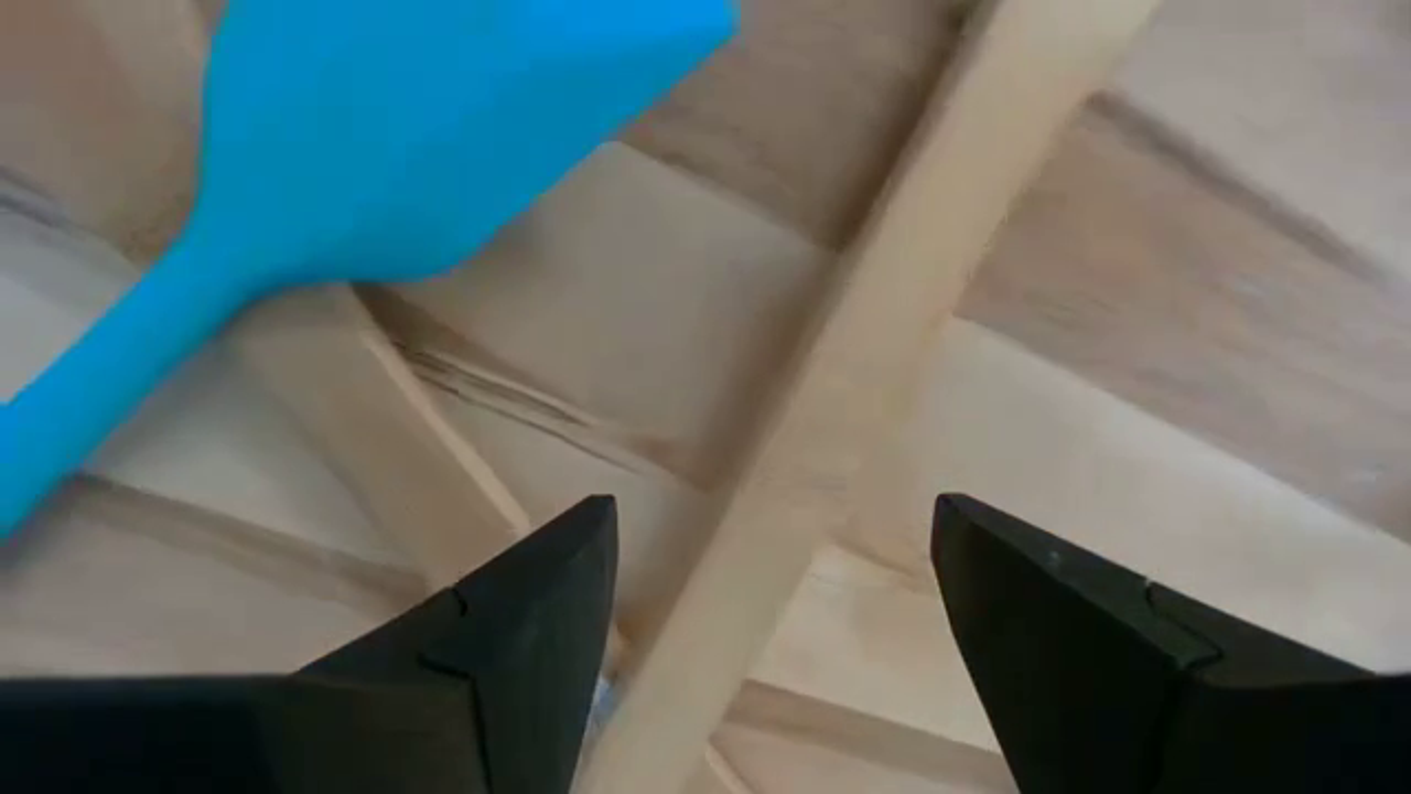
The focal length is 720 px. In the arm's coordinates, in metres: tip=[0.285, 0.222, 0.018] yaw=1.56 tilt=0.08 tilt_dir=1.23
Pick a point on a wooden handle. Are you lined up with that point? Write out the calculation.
Wooden handle: at (849, 398)
Where the gripper would land: (765, 438)
Offset right in the picture ≈ 0.016 m
Offset up in the picture ≈ 0.007 m
Picture right, in the arm's axes = (cos(yaw), sin(yaw)) = (cos(1.56), sin(1.56)) = (0.011, 1.000)
Picture up, in the arm's axes = (-sin(yaw), cos(yaw)) = (-1.000, 0.011)
Move = offset right * picture right + offset up * picture up = 0.016 * (0.011, 1.000) + 0.007 * (-1.000, 0.011) = (-0.007, 0.016) m
New position = tip + move = (0.285, 0.222) + (-0.007, 0.016) = (0.278, 0.238) m
Length of the move = sqrt((-0.007)^2 + 0.016^2) = 0.017 m
Lined up (within 0.02 m)? 0.017 < 0.02, so yes
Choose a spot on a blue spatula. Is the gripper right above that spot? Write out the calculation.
Blue spatula: at (378, 179)
Where the gripper would land: (765, 438)
Offset right in the picture ≈ -0.055 m
Offset up in the picture ≈ 0.049 m
Picture right, in the arm's axes = (cos(yaw), sin(yaw)) = (cos(1.56), sin(1.56)) = (0.011, 1.000)
Picture up, in the arm's axes = (-sin(yaw), cos(yaw)) = (-1.000, 0.011)
Move = offset right * picture right + offset up * picture up = -0.055 * (0.011, 1.000) + 0.049 * (-1.000, 0.011) = (-0.050, -0.054) m
New position = tip + move = (0.285, 0.222) + (-0.050, -0.054) = (0.235, 0.168) m
Length of the move = sqrt((-0.050)^2 + (-0.054)^2) = 0.074 m
Lined up (within 0.02 m)? 0.074 >= 0.02, so no
